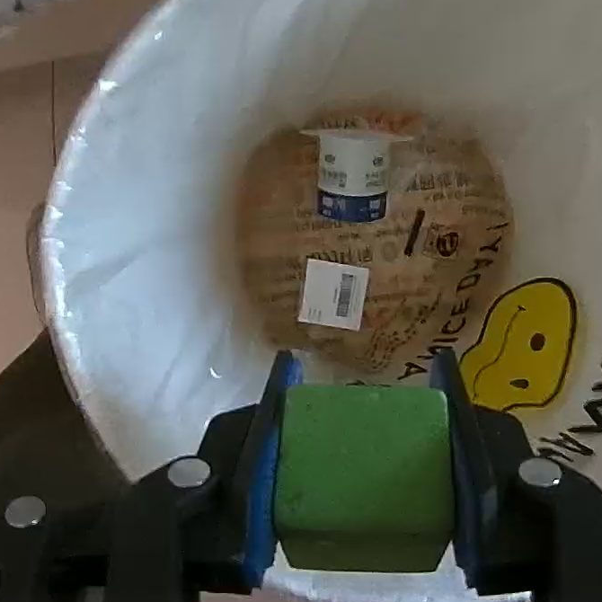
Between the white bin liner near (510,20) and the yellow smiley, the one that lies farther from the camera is the yellow smiley.
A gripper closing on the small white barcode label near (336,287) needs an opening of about 4.3 cm.
